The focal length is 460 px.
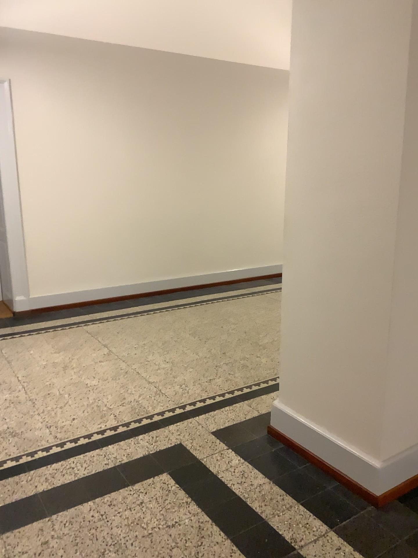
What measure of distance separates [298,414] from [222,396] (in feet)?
2.54

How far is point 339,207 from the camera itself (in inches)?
85.9

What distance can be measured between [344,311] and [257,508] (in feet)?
3.27

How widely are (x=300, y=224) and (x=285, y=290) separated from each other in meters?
0.38

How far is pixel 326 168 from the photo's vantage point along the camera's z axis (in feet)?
7.31

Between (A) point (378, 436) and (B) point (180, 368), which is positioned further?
(B) point (180, 368)

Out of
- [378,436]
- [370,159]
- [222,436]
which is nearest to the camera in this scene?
[370,159]

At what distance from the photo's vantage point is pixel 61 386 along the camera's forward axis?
340 cm

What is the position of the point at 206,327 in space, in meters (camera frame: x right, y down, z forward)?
(-0.01, 0.56, 4.80)

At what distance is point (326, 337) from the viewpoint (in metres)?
2.35

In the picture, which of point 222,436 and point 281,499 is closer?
point 281,499

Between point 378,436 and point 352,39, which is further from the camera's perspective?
point 378,436

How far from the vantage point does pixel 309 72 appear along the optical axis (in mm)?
2271

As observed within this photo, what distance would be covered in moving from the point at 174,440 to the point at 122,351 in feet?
5.05

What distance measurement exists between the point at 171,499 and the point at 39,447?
0.90 metres

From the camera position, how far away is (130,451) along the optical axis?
260cm

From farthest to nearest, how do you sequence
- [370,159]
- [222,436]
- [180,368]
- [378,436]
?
[180,368]
[222,436]
[378,436]
[370,159]

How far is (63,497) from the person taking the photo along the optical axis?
7.27ft

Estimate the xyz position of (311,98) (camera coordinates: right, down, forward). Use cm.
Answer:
(50, -85, 227)

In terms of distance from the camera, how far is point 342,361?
2277 mm

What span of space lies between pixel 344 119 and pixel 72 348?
3073 millimetres

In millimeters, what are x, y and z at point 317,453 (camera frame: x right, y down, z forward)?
(578, 949, 2445)

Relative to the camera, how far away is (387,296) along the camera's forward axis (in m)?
2.00
